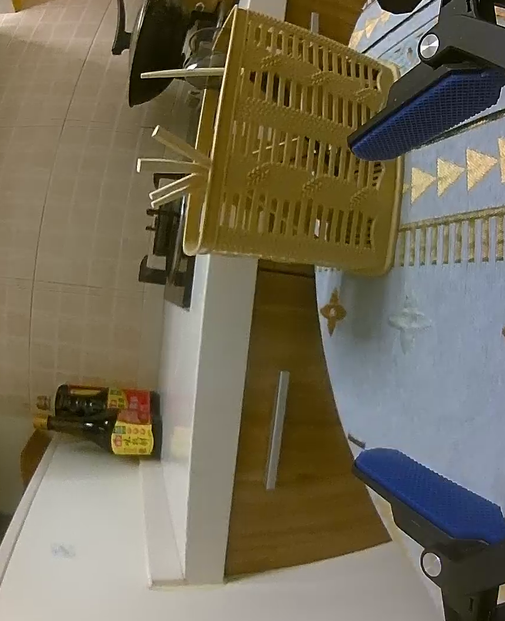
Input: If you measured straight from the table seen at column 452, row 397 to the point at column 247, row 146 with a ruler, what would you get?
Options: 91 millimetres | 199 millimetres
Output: 199 millimetres
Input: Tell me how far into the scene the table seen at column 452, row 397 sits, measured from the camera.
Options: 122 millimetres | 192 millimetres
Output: 192 millimetres
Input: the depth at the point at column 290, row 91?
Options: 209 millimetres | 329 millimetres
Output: 209 millimetres
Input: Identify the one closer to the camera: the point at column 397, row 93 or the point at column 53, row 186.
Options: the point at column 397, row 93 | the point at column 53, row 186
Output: the point at column 397, row 93
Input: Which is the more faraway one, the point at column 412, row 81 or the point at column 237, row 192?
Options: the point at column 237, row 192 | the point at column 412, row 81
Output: the point at column 237, row 192
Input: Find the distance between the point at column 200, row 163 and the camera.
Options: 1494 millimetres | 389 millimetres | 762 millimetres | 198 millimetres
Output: 198 millimetres
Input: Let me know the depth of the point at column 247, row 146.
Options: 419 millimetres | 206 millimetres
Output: 206 millimetres
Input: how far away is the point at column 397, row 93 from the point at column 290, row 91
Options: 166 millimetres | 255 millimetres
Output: 166 millimetres
